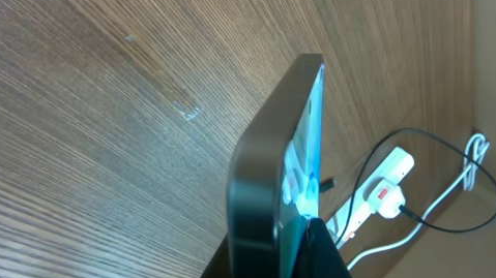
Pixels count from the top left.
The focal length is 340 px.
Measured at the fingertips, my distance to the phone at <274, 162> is 46 mm.
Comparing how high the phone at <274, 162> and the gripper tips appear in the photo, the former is higher.
